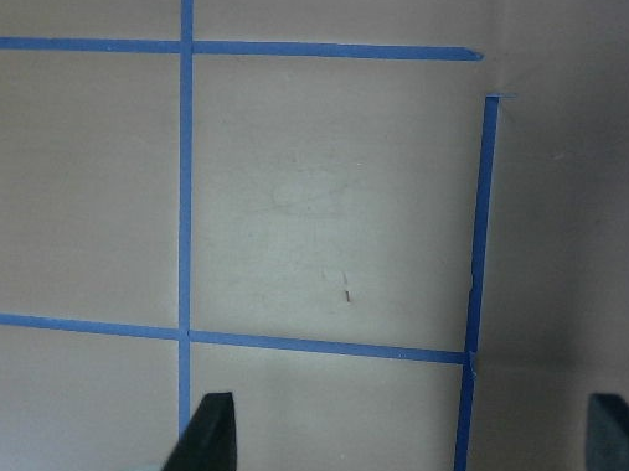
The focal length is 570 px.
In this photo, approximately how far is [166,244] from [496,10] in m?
0.321

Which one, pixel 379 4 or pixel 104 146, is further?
pixel 104 146

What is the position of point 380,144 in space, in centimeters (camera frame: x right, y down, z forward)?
(5.1, -7.1, 44.5)

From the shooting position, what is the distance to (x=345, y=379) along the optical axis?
18.93 inches

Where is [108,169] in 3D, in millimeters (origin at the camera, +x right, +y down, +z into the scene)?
(-171, -55, 489)

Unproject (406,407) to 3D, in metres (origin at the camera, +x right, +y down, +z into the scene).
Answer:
(0.076, 0.142, 0.475)

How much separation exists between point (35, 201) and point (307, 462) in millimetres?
323

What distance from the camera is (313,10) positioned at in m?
0.439

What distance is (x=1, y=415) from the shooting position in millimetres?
547

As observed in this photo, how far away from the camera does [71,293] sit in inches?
20.22

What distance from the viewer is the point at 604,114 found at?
411 mm

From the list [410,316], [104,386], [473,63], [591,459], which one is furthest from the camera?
[104,386]

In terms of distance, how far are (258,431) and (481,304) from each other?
0.723ft

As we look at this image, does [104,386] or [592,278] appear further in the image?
[104,386]

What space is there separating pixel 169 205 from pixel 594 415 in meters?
0.405

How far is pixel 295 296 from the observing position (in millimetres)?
477

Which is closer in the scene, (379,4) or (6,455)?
(379,4)

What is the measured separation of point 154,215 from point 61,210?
83 mm

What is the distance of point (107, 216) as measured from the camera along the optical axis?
0.496m

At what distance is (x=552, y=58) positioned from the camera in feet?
1.352

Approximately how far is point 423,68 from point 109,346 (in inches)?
13.94

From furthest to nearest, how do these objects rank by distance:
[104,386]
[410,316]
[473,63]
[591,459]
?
1. [104,386]
2. [410,316]
3. [473,63]
4. [591,459]

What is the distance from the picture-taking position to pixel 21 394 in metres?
0.539
